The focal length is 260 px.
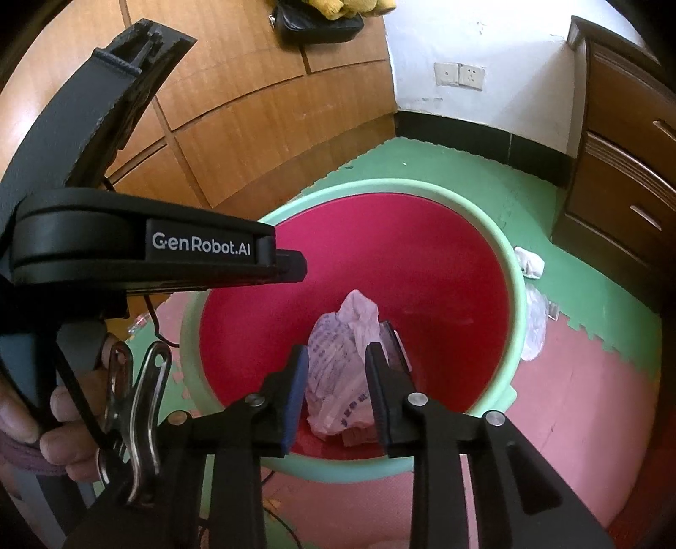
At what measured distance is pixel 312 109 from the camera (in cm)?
59.7

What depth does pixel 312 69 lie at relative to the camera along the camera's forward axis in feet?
1.699

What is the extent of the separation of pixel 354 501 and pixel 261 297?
1.004 feet

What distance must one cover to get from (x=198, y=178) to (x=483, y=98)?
87.1 centimetres

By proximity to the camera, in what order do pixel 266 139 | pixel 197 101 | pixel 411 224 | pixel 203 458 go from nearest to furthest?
pixel 203 458, pixel 411 224, pixel 197 101, pixel 266 139

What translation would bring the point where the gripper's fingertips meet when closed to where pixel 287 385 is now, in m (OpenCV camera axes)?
(-0.020, 0.002, -0.039)

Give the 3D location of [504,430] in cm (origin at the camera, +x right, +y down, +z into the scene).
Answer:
(5.3, 4.7, 6.0)

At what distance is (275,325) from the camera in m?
0.262

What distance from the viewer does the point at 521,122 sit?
1.803 feet

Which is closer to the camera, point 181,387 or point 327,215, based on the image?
point 327,215

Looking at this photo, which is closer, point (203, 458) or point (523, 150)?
point (203, 458)

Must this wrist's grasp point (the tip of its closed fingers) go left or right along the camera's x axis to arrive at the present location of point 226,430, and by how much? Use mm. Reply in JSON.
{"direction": "left", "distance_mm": 35}

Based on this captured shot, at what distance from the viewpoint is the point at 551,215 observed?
0.508 metres

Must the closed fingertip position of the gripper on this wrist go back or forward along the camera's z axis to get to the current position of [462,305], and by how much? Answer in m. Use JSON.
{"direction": "forward", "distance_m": 0.086}

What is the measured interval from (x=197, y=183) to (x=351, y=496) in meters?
0.652

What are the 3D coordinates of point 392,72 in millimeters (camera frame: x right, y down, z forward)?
(200, -778, 713)

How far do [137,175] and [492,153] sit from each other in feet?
3.361

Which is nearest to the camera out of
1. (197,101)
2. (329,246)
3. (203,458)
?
(203,458)

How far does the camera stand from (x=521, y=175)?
0.643m

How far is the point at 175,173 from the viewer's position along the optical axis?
0.435 metres

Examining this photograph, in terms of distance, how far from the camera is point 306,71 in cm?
51.3

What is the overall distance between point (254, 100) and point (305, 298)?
0.505 m

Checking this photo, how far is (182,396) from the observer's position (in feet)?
1.387

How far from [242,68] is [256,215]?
40.6cm

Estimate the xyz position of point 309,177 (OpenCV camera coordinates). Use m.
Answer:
(-0.088, -0.326, 0.754)

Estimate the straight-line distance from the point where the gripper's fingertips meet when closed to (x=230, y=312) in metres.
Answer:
0.133

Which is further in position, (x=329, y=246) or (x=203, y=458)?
(x=329, y=246)
